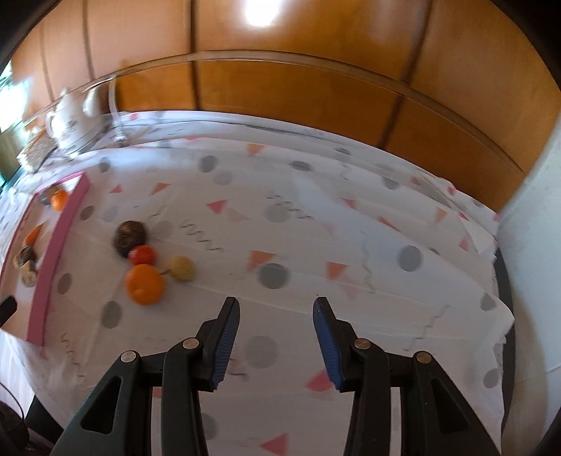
What is the distance between the camera and the spot at (184, 165)? Measure in inches. Round it.
12 inches
What is the distance between the camera and the spot at (204, 105)? Measure in inches. Round it.
15 inches
What is the distance between the camera and the spot at (228, 166)? Measure in inches. Round it.
12 inches
